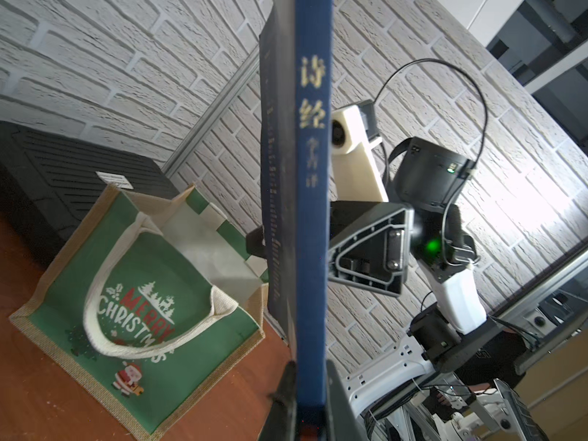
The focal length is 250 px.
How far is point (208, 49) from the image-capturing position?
25.46 inches

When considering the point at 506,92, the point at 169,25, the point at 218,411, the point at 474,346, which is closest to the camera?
the point at 474,346

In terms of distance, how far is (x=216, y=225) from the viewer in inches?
18.44

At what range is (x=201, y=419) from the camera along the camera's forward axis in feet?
1.398

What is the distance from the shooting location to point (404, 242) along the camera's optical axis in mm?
178

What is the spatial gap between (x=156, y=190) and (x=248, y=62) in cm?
43.4

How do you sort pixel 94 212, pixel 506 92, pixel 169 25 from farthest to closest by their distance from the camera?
pixel 506 92 > pixel 169 25 > pixel 94 212

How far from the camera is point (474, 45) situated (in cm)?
64.0

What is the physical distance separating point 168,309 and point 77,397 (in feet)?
0.544

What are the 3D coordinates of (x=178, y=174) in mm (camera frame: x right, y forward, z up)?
(-377, 847, 140)

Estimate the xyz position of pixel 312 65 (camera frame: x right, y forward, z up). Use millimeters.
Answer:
(4, 49, 29)

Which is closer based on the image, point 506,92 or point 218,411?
point 218,411

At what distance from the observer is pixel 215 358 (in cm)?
32.9

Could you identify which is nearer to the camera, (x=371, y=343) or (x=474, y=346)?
(x=474, y=346)

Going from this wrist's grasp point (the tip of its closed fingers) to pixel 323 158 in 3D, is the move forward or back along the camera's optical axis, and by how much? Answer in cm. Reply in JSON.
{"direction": "back", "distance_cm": 4.0}

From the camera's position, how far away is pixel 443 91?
0.664 meters

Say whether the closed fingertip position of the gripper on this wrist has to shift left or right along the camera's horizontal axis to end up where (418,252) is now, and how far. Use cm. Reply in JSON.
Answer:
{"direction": "right", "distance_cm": 15.1}

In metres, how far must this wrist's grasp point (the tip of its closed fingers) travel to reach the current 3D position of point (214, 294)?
0.240

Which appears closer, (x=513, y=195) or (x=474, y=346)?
(x=474, y=346)

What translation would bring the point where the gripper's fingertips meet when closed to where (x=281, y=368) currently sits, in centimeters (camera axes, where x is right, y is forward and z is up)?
(-3.8, 55.8, -31.6)

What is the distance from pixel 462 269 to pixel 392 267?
226mm

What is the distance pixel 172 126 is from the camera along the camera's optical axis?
751 mm

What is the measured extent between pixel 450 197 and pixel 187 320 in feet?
1.144

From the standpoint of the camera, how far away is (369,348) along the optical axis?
734 millimetres

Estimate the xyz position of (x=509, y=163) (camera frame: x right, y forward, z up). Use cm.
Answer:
(58.9, 63.4, 14.5)

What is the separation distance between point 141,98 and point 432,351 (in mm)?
805

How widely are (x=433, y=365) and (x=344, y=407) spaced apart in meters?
0.465
